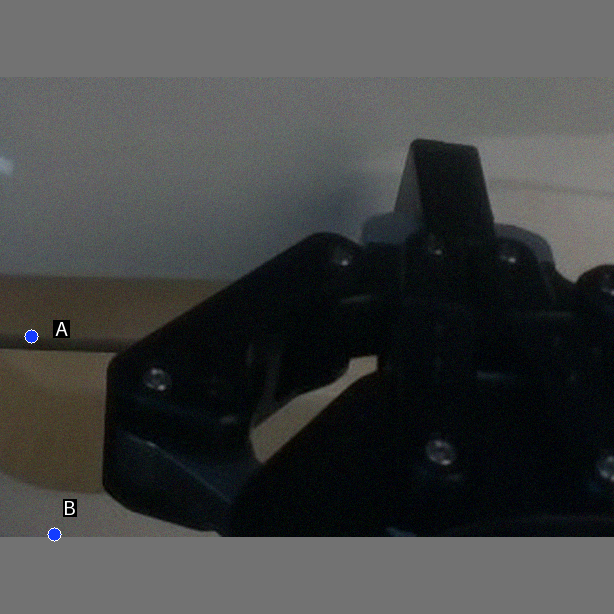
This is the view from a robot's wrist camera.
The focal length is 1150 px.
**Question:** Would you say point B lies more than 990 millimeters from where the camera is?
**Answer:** no

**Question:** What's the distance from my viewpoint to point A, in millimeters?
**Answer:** 283 millimeters

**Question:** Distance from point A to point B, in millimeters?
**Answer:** 158 millimeters

